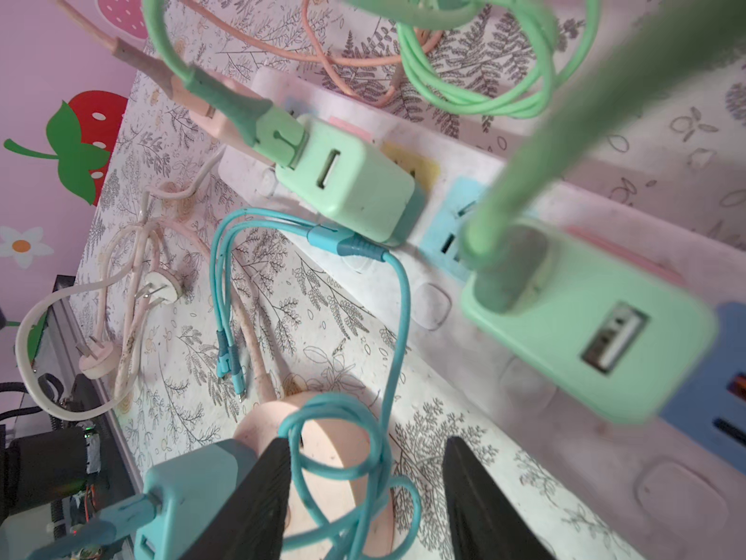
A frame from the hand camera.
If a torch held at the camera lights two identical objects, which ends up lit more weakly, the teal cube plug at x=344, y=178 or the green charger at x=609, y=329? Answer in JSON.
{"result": "the teal cube plug"}

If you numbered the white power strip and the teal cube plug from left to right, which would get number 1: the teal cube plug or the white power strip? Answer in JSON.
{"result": "the teal cube plug"}

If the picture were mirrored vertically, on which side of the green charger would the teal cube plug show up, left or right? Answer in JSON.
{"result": "left"}

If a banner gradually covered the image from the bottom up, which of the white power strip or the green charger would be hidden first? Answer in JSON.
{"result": "the white power strip"}

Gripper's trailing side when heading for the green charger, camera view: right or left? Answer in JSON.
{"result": "left"}

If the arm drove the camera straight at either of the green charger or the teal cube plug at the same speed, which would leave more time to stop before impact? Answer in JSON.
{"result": "the teal cube plug"}

